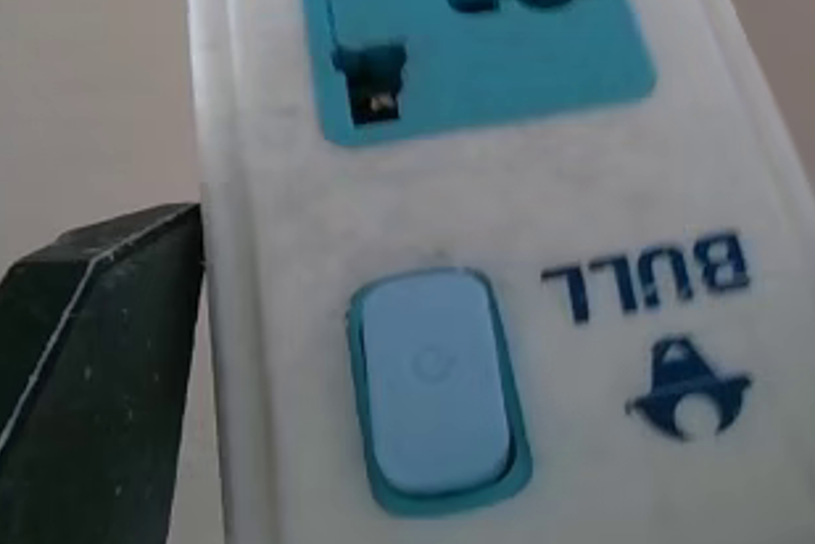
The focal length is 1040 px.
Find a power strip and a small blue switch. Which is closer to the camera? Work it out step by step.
Power strip: at (468, 35), depth ≈ 10.4 cm
Small blue switch: at (433, 386), depth ≈ 8.4 cm
Comparison: 8.4 < 10.4
Closer: small blue switch
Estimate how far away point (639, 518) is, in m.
0.08
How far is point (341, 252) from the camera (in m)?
0.09
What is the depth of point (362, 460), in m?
0.08
